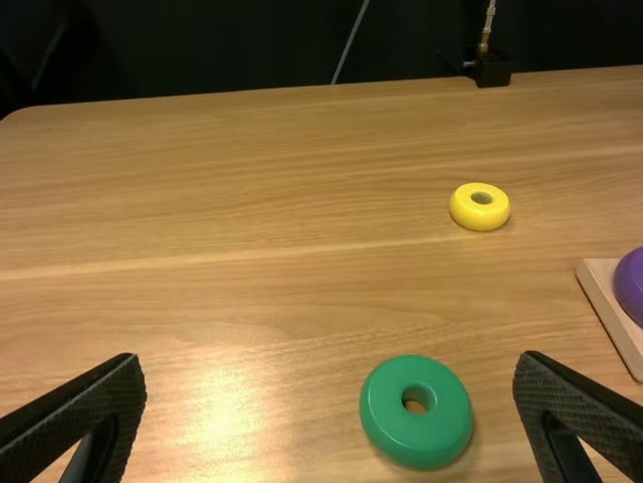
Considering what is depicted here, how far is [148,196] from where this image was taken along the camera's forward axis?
380mm

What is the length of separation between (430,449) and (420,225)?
188mm

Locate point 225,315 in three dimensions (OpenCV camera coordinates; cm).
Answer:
(-6.8, 5.2, 26.9)

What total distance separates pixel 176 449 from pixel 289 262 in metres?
0.15

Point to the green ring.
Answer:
(416, 412)

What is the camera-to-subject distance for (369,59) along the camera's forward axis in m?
0.63

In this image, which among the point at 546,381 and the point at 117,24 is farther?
the point at 117,24

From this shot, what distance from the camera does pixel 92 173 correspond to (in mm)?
418

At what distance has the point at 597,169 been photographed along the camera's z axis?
0.39m

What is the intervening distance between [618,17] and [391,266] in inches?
26.56

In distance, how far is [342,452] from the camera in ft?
0.65

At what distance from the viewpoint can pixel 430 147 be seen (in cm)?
42.9

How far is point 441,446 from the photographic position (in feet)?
0.59

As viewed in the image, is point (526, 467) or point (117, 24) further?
point (117, 24)

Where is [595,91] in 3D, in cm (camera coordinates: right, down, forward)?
(36.8, -20.2, 52.9)

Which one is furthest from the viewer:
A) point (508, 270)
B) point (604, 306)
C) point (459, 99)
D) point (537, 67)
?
point (537, 67)

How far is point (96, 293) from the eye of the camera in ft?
0.95

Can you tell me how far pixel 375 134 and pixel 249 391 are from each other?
329 mm
